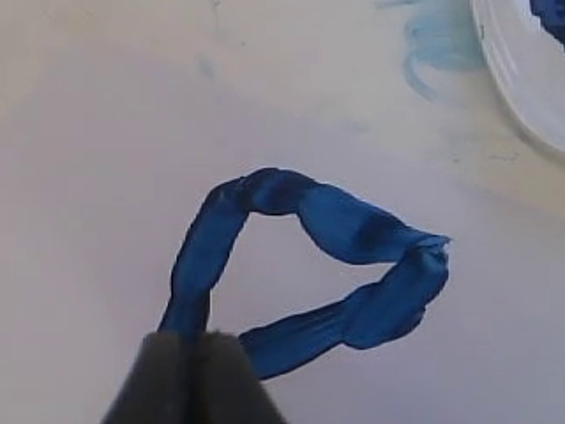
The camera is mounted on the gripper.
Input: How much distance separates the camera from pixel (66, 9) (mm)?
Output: approximately 485 mm
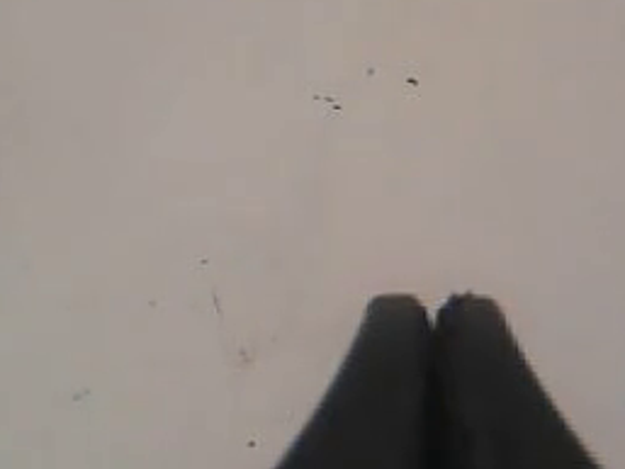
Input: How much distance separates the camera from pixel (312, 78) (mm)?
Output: approximately 327 mm
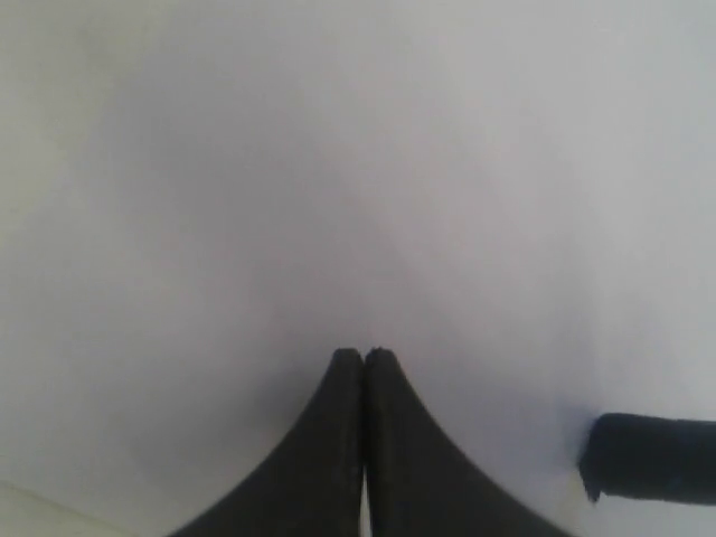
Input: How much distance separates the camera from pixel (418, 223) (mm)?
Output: approximately 139 mm
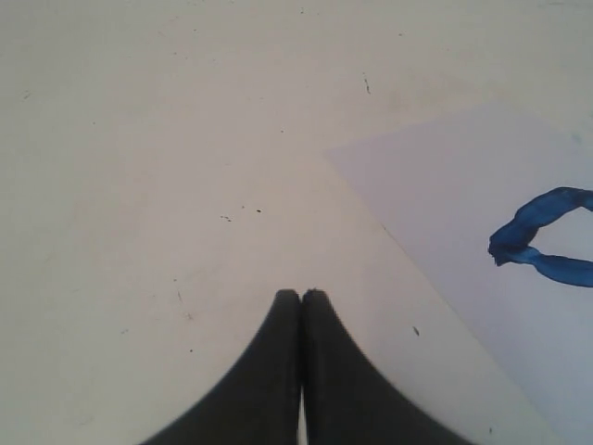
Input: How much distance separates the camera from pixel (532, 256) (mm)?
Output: approximately 306 mm
